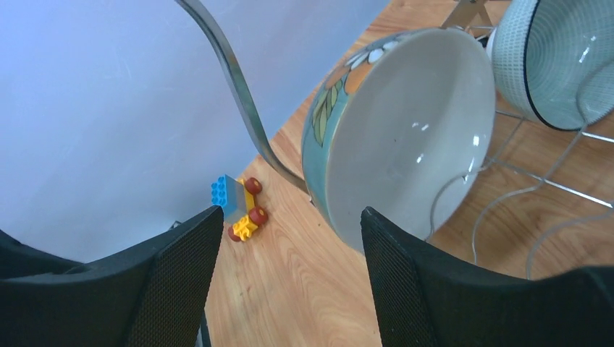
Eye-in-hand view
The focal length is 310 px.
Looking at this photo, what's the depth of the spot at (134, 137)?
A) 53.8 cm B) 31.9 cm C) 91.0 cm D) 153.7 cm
A
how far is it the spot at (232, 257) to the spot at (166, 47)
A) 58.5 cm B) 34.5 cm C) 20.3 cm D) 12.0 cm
B
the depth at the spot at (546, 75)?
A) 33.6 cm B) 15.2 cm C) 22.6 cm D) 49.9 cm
C
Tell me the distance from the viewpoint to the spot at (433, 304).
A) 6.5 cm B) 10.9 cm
A
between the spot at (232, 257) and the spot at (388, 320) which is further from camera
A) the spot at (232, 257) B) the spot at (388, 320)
A
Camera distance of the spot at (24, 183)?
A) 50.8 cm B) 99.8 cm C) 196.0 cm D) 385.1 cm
A
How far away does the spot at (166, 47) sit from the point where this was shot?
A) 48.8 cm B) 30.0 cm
A
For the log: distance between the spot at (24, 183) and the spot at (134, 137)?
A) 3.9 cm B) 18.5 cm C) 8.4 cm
B
